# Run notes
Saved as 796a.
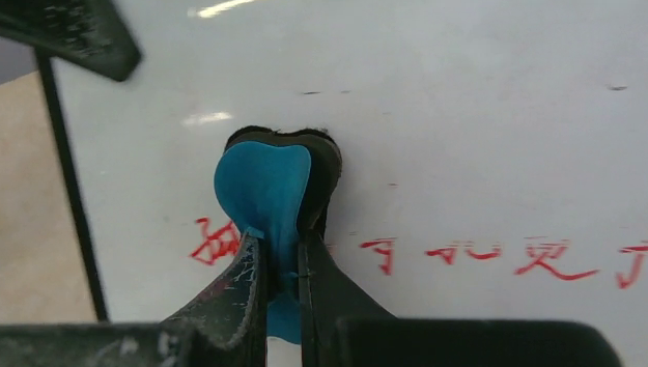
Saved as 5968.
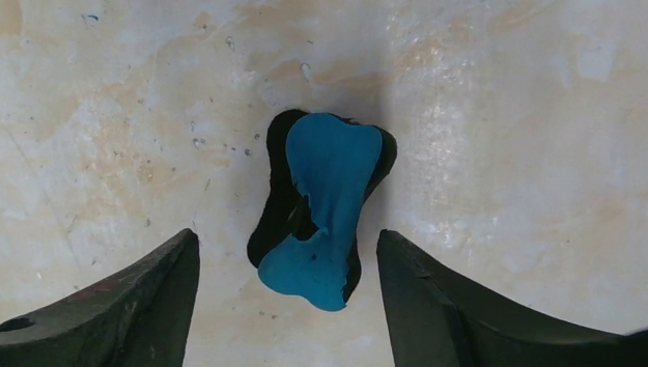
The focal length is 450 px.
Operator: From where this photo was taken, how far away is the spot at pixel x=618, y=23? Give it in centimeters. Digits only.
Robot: 16.1
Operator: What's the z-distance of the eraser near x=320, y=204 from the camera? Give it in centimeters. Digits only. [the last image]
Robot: 16.0
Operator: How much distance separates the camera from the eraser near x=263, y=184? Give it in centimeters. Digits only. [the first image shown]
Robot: 12.6
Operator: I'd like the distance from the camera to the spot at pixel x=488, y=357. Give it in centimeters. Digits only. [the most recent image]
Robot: 6.7
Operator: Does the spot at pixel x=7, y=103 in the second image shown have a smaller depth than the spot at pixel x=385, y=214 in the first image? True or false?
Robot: False.
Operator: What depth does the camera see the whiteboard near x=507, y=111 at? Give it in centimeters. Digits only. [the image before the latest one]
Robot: 13.5
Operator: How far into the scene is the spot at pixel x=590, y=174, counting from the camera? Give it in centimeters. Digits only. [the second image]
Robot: 17.9
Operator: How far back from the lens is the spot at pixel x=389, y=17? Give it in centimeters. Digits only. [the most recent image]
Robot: 16.5
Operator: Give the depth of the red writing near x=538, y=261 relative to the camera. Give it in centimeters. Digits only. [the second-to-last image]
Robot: 15.5
